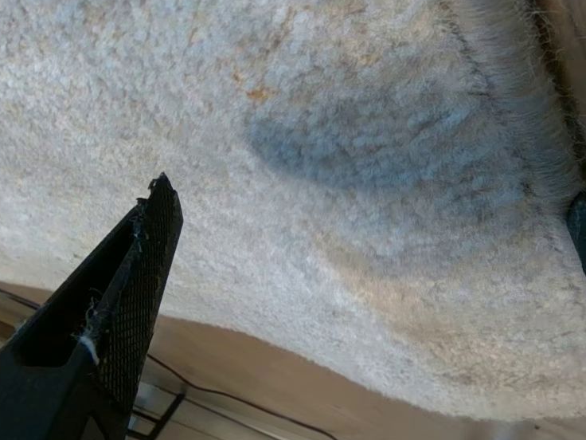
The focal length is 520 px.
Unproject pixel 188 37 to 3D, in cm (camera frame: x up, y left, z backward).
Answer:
(4.2, 2.4, -12.4)

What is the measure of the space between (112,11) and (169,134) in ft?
0.136

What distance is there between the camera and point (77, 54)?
15.0 cm

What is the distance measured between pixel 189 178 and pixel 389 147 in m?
0.083

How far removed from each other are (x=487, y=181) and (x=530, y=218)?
0.055 ft

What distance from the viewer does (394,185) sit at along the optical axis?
13.6 centimetres

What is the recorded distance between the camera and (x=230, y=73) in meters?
0.128

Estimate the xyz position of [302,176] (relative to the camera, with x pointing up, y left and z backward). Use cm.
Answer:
(1.2, -0.3, -15.1)

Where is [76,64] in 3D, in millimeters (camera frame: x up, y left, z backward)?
(44, 62, -154)

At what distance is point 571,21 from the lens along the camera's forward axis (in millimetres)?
92

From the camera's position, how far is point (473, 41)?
0.096 meters

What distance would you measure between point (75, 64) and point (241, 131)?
0.053 m

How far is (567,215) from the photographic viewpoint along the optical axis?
12.3cm

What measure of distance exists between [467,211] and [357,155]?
3.2cm

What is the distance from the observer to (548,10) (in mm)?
92

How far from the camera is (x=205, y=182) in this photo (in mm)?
180

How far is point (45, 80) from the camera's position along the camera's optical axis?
16.7cm
